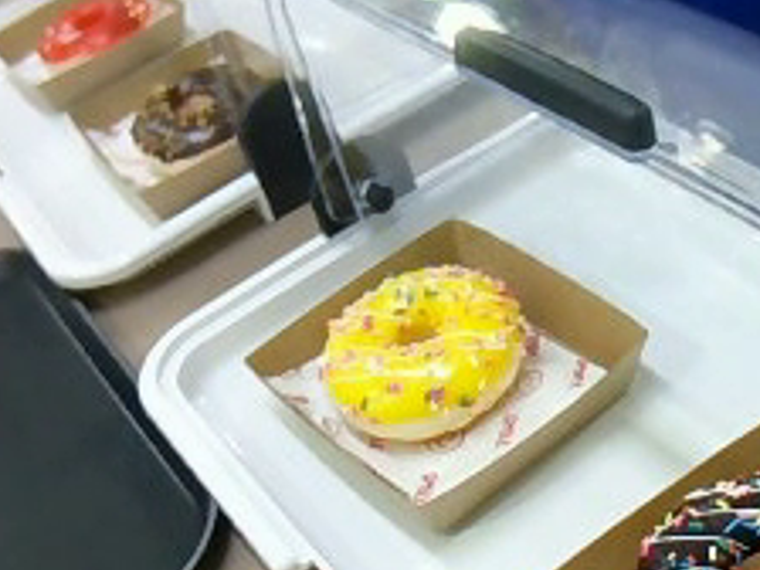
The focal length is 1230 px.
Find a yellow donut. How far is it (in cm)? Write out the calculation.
Pixel: (425, 354)
Opposite edges: (326, 385), (519, 321)
Span in the image = √((519 − 326)² + (385 − 321)²) = 203 px
True span ≈ 9.0 cm
Depth = focal length × true span ÷ span in the image = 1230 × 9.0 ÷ 203 = 54.5 cm
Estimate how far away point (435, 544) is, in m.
0.50
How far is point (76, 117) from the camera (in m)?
0.82
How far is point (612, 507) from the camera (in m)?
0.50
